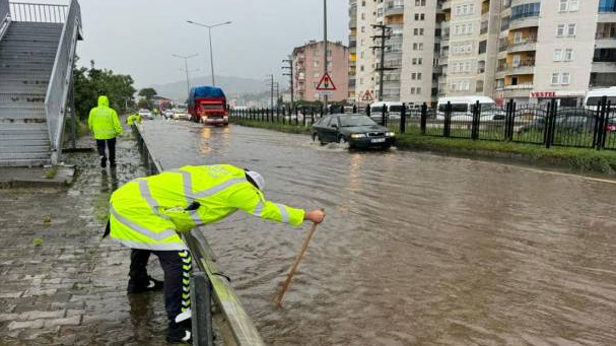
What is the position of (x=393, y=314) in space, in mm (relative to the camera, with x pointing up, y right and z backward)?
(-1172, 710, -3721)

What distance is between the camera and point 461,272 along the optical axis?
4.51 m

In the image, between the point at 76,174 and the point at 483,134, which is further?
the point at 483,134

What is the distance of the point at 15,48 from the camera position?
1397 centimetres

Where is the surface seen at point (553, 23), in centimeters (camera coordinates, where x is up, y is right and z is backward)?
(1558, 2567, -4631)

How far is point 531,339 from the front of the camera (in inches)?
130

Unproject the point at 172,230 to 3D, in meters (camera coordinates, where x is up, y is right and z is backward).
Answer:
(-0.38, -0.90, -3.00)

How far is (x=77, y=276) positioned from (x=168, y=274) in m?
1.80

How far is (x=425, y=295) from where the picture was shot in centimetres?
402

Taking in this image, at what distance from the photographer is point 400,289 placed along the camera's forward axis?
416 cm

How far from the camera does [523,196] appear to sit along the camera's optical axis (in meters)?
7.90

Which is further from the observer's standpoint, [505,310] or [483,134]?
[483,134]

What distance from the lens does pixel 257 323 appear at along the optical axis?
362 centimetres

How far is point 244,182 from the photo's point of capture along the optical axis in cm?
296

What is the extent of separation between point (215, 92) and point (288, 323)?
38508 mm

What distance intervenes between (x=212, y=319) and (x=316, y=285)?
156 cm

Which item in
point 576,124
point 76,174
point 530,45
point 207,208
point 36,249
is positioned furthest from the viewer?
point 530,45

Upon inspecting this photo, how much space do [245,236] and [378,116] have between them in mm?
15587

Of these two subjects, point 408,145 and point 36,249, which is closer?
point 36,249

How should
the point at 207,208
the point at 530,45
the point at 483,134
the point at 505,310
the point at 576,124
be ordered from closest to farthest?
the point at 207,208 < the point at 505,310 < the point at 576,124 < the point at 483,134 < the point at 530,45

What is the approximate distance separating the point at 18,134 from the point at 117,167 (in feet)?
7.22

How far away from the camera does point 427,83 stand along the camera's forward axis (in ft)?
223

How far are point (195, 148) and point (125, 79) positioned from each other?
68466 mm
